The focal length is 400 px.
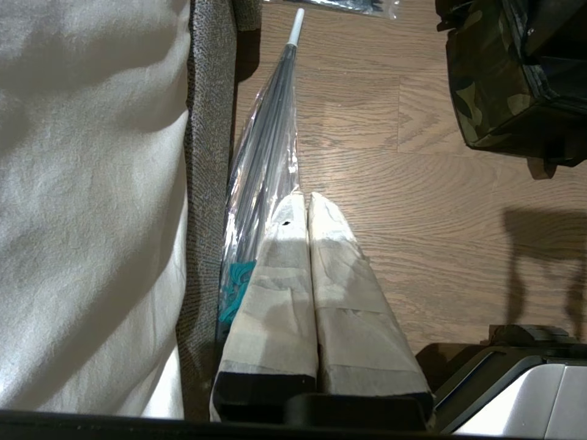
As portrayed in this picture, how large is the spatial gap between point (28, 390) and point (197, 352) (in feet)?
0.78

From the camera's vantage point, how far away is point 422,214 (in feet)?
2.12

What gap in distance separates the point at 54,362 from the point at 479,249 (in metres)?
0.63

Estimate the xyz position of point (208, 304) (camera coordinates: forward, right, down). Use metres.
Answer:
(0.406, -0.089, 0.088)

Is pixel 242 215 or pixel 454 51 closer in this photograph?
pixel 242 215

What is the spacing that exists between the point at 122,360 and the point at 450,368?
21.96 inches

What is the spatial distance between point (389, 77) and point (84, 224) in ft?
2.02

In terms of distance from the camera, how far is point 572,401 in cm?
35.7

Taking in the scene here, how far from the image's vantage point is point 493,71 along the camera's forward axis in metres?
0.56

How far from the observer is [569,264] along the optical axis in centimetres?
64.4

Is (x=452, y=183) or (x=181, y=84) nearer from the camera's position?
(x=181, y=84)

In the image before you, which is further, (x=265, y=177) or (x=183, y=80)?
(x=265, y=177)

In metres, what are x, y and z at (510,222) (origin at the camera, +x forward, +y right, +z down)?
(0.648, 0.342, 0.004)

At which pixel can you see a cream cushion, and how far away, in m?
[29,201], 0.125 m

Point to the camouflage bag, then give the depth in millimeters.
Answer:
(487, 91), 582 millimeters

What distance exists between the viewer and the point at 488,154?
25.96 inches

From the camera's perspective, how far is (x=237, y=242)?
0.58 metres

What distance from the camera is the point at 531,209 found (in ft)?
2.14

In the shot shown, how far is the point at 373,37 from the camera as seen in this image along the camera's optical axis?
2.220ft
